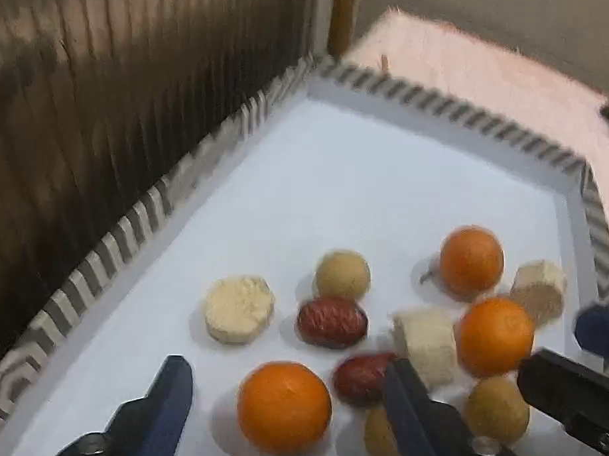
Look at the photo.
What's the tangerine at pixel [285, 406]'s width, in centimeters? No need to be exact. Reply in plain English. The width across the tangerine at pixel [285, 406] works out to 3 cm.
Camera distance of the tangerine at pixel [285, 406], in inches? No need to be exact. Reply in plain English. In camera coordinates, the tangerine at pixel [285, 406] has a depth of 5 in.
